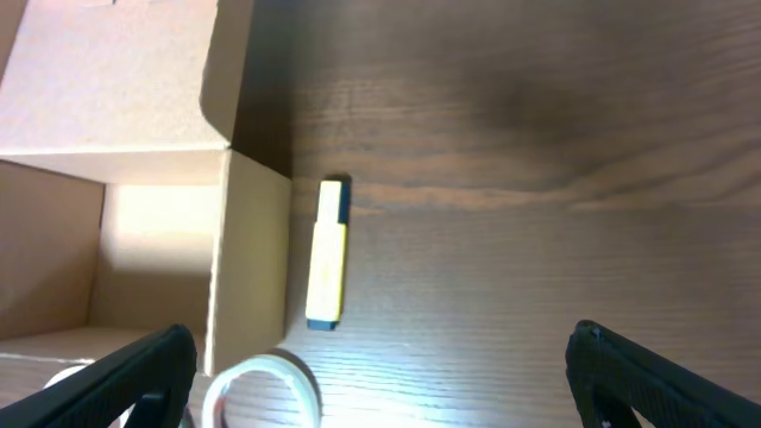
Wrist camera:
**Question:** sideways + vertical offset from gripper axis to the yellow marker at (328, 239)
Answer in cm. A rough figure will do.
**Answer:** Left: 4 cm, down: 7 cm.

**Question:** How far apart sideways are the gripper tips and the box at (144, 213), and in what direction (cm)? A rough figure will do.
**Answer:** Left: 21 cm.

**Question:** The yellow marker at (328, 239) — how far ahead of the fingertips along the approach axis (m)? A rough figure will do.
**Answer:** Around 0.19 m.

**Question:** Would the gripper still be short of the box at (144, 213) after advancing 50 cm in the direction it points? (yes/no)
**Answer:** No.

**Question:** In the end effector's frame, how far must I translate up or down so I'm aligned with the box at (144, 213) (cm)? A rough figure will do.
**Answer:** Down: 7 cm.

